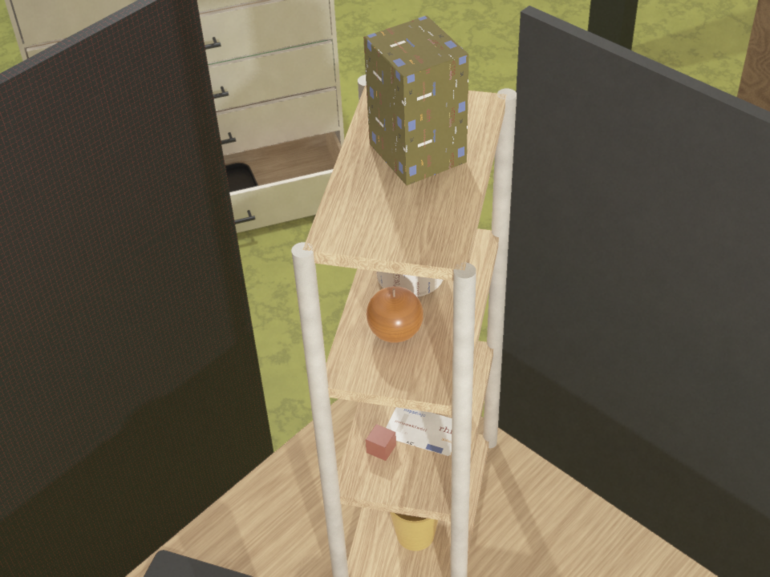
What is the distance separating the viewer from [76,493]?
6.430 feet

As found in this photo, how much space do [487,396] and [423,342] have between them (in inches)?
13.71

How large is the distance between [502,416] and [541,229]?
1.705 feet

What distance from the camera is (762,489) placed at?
181.3cm

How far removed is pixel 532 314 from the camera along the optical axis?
198.3 cm

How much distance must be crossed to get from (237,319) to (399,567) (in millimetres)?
693

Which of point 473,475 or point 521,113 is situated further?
point 521,113

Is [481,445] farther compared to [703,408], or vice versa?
[703,408]

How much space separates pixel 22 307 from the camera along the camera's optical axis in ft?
5.46

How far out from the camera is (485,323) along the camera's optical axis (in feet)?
9.14

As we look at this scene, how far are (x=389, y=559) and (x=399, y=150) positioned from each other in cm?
62.8

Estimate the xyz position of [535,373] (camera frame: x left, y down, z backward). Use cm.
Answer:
(-26.6, 15.1, -207.6)

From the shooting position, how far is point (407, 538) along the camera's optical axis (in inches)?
59.05

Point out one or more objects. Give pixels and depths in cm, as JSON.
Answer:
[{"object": "block", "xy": [381, 442], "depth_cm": 137.2}, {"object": "box", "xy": [417, 98], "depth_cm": 106.6}]

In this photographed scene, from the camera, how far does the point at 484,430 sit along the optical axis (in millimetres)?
1632

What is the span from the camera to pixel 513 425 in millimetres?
2224

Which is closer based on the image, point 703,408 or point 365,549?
point 365,549

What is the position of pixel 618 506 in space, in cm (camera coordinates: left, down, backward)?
(-42.2, 39.4, -212.6)
